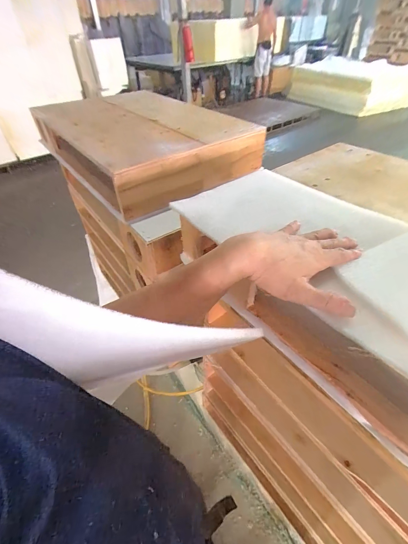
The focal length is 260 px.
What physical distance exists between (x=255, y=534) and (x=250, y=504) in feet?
0.269

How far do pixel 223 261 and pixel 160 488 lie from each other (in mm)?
255

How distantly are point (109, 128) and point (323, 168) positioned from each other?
2.485 ft

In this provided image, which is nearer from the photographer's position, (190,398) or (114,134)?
(114,134)

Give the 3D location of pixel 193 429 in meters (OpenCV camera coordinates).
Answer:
(-0.050, 0.752, 1.239)

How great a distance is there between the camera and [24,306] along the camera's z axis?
176 millimetres

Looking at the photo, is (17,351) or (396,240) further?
(396,240)

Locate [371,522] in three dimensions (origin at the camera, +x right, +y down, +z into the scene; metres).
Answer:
(0.270, 0.404, 0.419)

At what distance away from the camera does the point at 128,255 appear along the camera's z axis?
2.406 ft

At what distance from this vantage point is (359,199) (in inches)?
16.72

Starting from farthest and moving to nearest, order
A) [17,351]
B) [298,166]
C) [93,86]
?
[93,86] > [298,166] > [17,351]

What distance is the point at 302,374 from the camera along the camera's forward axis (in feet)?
1.174

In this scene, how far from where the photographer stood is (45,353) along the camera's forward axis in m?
0.230

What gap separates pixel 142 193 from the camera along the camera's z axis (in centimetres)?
61.9

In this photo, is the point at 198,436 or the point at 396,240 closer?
the point at 396,240

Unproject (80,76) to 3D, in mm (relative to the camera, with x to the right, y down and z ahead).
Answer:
(-1022, -1620, 2155)

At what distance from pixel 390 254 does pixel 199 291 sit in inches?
8.91

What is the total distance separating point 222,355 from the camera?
615mm

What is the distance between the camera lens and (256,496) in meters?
1.025

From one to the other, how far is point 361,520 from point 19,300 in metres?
0.599

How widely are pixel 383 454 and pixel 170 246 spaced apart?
50.0cm

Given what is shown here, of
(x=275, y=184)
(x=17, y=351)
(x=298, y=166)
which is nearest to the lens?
(x=17, y=351)

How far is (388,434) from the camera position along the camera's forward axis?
0.284 metres
